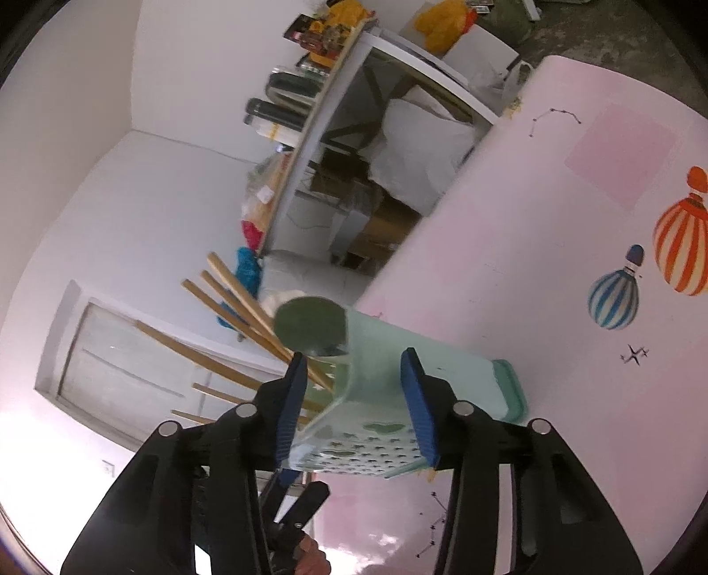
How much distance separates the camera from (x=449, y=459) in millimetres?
63

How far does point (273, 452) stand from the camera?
0.205ft

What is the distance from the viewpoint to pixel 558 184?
7.00 inches

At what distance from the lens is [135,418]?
128.1 centimetres

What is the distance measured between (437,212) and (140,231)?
2091mm

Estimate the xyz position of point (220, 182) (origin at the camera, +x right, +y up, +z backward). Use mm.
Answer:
(-1125, 950, -2023)

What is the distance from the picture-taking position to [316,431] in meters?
0.140

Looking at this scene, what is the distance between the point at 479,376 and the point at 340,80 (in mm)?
735

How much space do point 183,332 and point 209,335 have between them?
191mm

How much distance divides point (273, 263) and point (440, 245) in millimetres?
865

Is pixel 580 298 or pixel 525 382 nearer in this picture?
pixel 580 298

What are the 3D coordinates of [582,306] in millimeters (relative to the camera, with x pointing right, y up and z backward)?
(162, -10, -139)

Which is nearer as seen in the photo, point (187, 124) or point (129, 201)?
point (129, 201)

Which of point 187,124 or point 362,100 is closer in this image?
point 362,100

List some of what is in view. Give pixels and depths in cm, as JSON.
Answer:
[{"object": "blurred dark spoon bowl", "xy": [310, 327], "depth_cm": 13.3}, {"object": "caddy", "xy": [376, 389], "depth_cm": 11.9}]

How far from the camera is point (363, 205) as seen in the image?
1251 millimetres

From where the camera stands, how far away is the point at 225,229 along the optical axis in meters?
1.860

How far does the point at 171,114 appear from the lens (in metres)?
1.747
